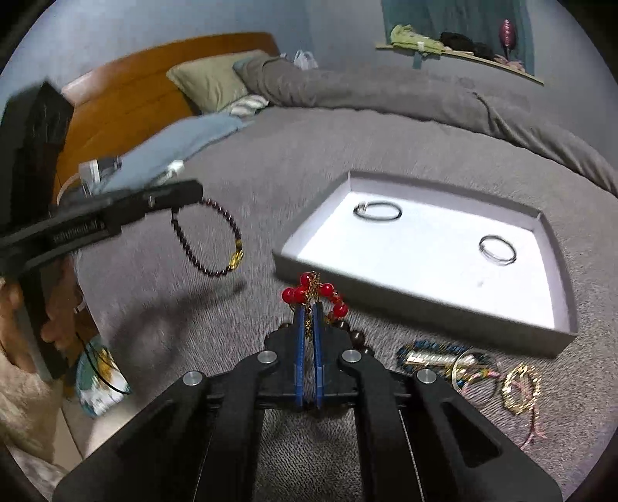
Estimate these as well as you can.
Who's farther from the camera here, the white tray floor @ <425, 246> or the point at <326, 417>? The white tray floor @ <425, 246>
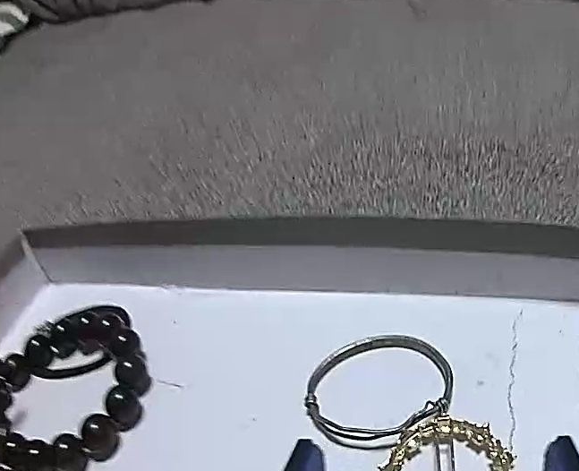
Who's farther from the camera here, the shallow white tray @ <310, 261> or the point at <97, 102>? The point at <97, 102>
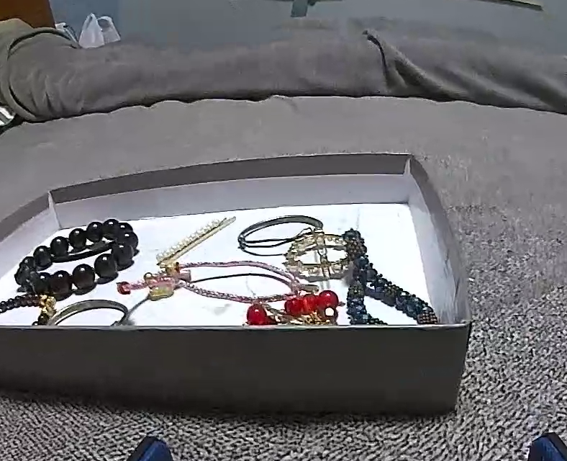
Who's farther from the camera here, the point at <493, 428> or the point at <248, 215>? The point at <248, 215>
